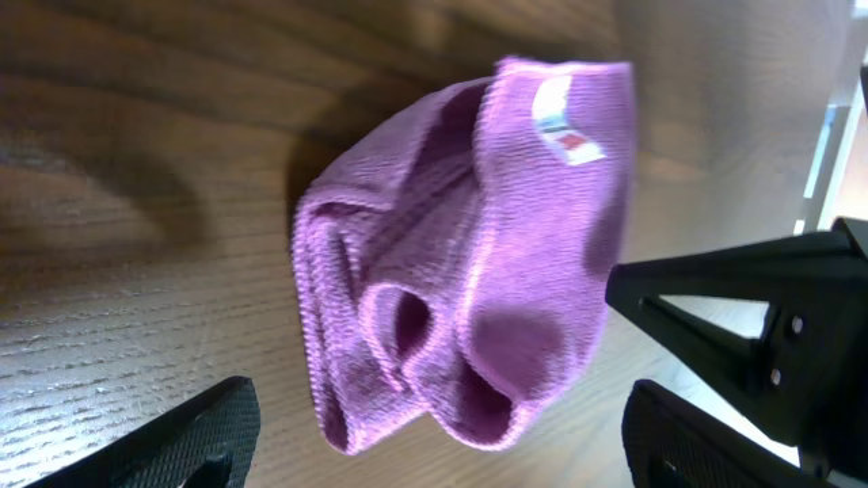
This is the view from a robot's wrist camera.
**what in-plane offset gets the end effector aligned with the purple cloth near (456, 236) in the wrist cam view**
6 mm right, 18 mm up

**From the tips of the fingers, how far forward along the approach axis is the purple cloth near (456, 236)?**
around 45 mm

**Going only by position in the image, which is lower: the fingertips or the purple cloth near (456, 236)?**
the fingertips

